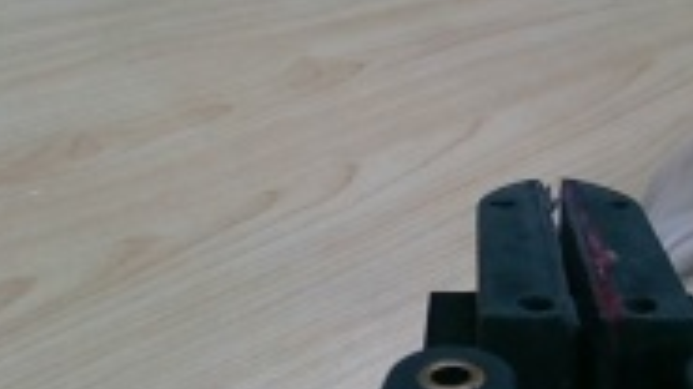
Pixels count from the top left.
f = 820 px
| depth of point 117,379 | 23 centimeters |
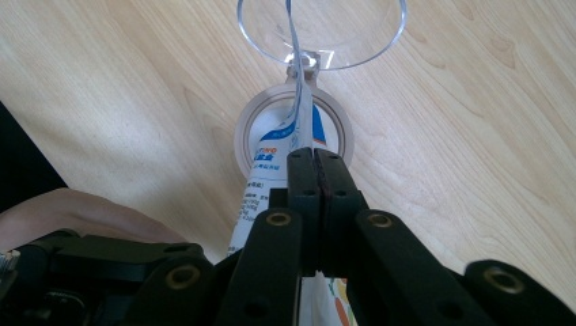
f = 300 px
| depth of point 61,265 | 9 centimeters |
